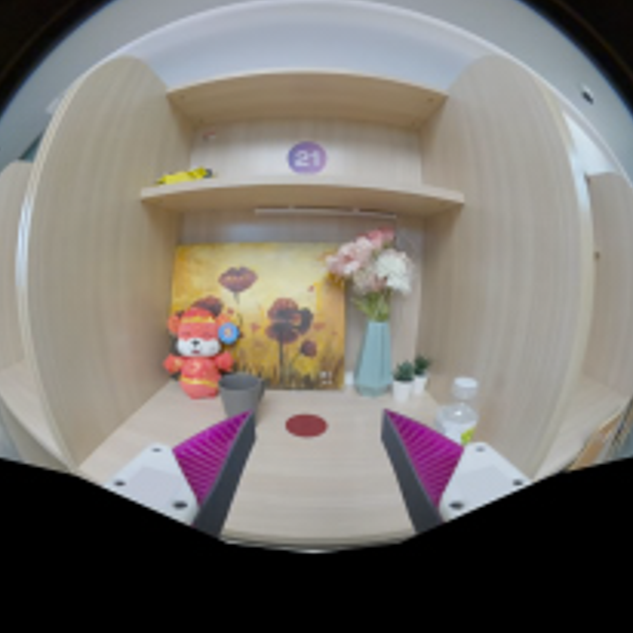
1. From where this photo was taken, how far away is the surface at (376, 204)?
0.636 meters
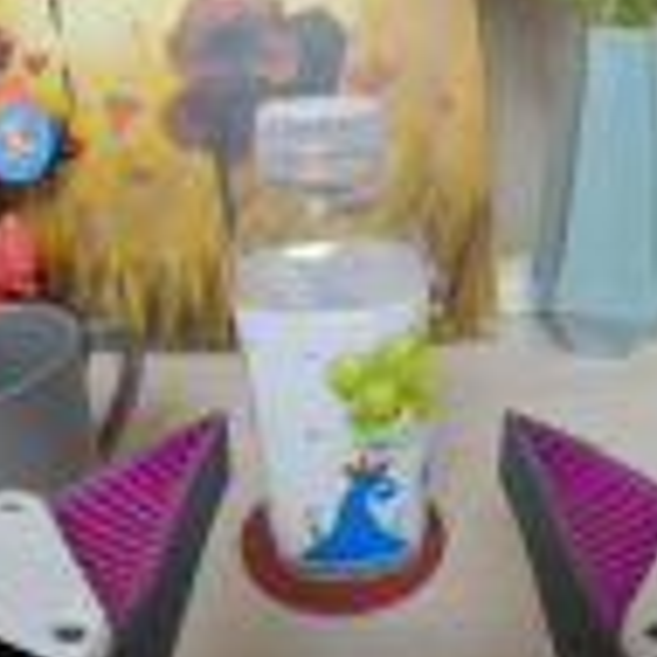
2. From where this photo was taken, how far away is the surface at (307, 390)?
0.187 meters
